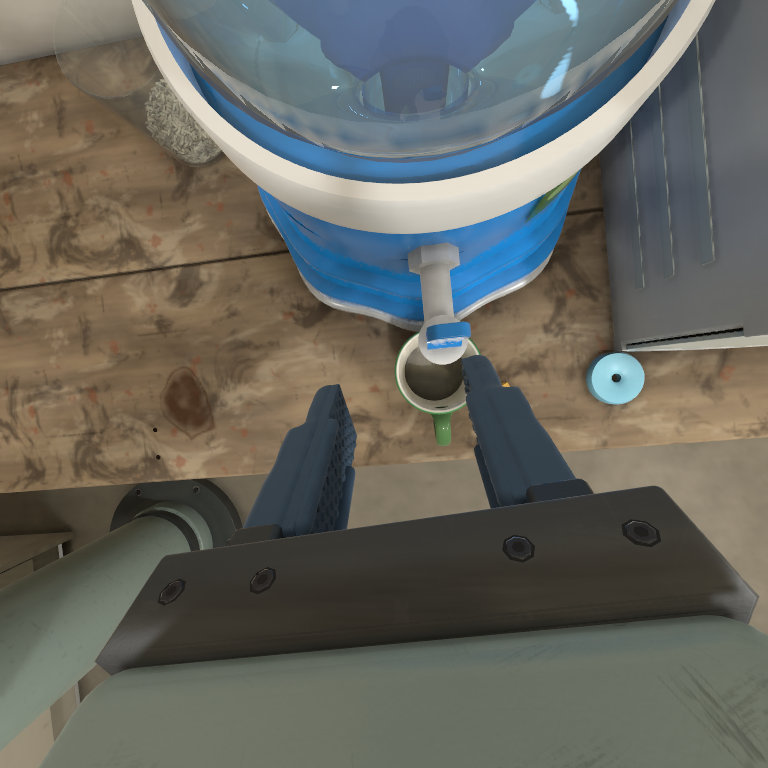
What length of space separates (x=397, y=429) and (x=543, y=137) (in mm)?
306

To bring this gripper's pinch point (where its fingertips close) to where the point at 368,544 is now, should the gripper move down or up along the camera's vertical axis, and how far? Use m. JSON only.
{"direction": "down", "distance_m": 0.022}

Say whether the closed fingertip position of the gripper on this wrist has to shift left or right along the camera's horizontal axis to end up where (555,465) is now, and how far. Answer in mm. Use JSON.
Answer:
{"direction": "right", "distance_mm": 30}

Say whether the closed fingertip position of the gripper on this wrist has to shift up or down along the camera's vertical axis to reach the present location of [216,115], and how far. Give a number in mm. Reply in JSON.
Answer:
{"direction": "up", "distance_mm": 139}

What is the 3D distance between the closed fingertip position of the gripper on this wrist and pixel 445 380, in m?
0.264

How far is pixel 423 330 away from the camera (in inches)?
9.45

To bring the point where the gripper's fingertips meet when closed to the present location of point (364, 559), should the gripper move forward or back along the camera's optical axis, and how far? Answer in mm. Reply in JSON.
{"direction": "back", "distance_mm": 92}

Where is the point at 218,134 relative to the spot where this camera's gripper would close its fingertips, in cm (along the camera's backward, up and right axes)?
(-2.4, 13.0, -9.1)

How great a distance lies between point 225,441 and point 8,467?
30.5 centimetres

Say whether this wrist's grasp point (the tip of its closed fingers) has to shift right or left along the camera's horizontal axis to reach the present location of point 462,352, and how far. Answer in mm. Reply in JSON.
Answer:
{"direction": "right", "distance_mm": 43}

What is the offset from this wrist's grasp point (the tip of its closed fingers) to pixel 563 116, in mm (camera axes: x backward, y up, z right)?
(-35, 147, 85)

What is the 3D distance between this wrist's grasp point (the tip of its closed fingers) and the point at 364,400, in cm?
27.6

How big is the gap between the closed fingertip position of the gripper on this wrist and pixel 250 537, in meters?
0.086

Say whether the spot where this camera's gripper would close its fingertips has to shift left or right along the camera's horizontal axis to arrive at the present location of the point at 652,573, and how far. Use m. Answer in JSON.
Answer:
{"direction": "right", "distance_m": 0.027}

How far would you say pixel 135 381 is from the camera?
0.454 metres

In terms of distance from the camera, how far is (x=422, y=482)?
1.205 meters

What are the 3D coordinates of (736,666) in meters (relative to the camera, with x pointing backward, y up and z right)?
(-0.038, -0.030, 0.037)

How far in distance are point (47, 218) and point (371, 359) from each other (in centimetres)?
45.6

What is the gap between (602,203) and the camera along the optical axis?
1.296 feet

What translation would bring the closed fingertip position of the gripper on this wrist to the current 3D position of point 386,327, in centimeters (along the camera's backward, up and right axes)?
(-26.8, 7.3, -0.6)
